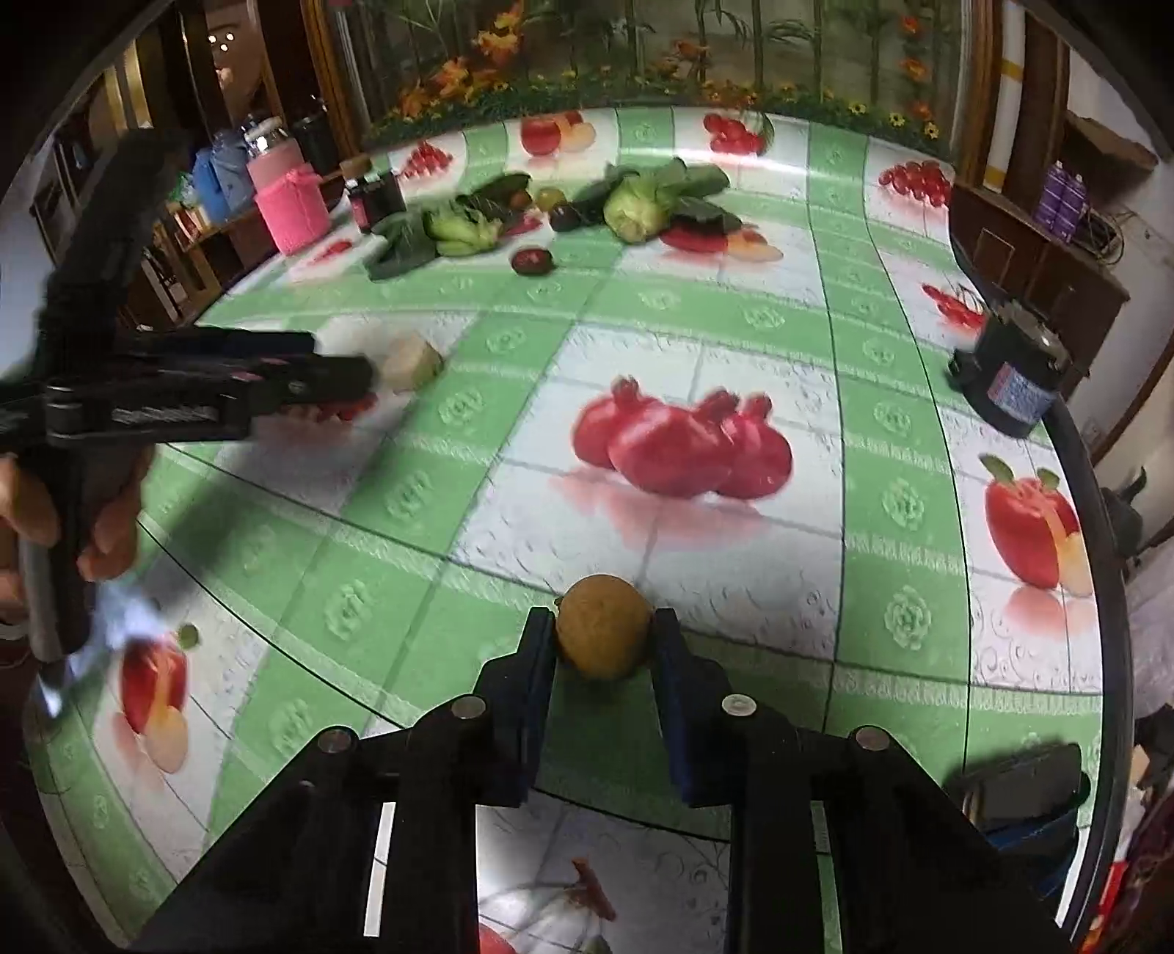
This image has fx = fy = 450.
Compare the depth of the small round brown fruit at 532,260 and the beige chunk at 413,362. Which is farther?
That's the small round brown fruit.

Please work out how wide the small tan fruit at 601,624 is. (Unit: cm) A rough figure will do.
Something like 2 cm.

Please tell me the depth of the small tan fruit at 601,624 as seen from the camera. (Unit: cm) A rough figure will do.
Roughly 11 cm from the viewpoint.

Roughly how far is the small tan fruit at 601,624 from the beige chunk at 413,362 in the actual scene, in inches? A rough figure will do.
roughly 6 in

